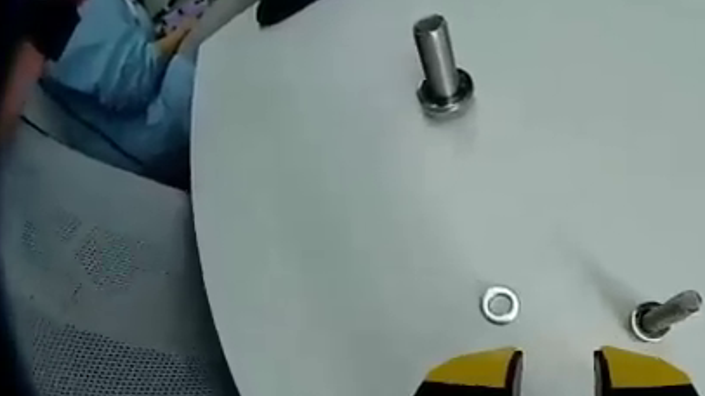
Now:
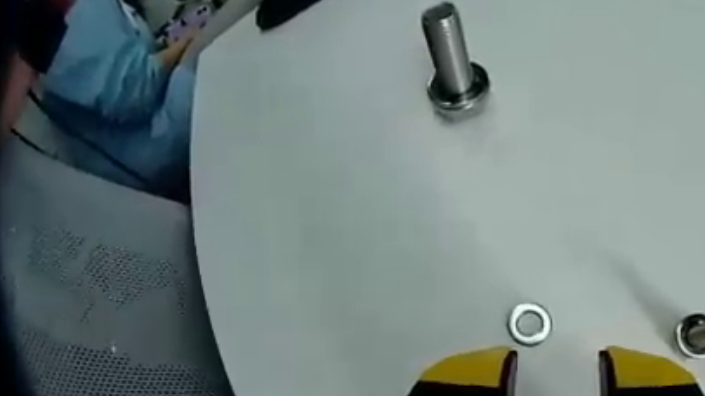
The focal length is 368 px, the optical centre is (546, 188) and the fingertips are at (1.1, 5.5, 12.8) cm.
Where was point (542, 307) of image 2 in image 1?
[512, 290]
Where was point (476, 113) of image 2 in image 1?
[461, 115]
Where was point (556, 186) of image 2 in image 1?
[531, 185]
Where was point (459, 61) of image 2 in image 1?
[446, 69]
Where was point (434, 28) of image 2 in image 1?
[425, 39]
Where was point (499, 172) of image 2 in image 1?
[480, 171]
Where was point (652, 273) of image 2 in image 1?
[619, 268]
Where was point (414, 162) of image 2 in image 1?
[403, 159]
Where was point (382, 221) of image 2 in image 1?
[373, 213]
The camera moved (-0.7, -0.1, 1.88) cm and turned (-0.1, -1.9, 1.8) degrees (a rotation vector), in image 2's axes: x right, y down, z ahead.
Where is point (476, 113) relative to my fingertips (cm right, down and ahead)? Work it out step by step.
Match in image 1: (461, 115)
Lens distortion: small
With the camera's turn undone = (461, 115) rotated by (0.1, 1.9, -1.8) degrees = (471, 117)
Disparity in x = 471 - 476 = -5 px, too small to triangulate
Estimated depth ≈ 21.0 cm
Right of the camera ≈ -4.1 cm
Down from the camera ≈ -4.4 cm
From the fingertips = (right, down, depth) - fingertips = (-4.1, -4.4, 21.0) - (1.1, 5.5, 12.8) = (-5.2, -9.9, 8.2) cm
Between the fingers? no
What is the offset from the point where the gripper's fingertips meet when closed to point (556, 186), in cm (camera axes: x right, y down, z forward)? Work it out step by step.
Match in image 1: (531, 185)
Lens distortion: small
With the camera's turn undone = (531, 185) rotated by (0.1, 1.9, -1.8) degrees = (543, 185)
Disparity in x = 543 - 556 = -13 px
Pixels from centre = 543 - 546 = -3 px
Depth = (focal length × move right - pixels from centre × move ahead) / disparity = (368 × (-0.7) - (-3) × 1.88) / (-13) = (-257.6 - (-5.64)) / (-13) = -251.96 / (-13) = 19.4 cm
Right of the camera = (x - centre x) × depth / focal length = (556 - 546) × 19.4 / 368 = 0.5 cm
Down from the camera = (y - centre y) × depth / focal length = (186 - 188) × 19.4 / 368 = -0.1 cm
From the fingertips = (right, down, depth) - fingertips = (0.5, -0.1, 19.4) - (1.1, 5.5, 12.8) = (-0.6, -5.6, 6.6) cm
Between the fingers? no
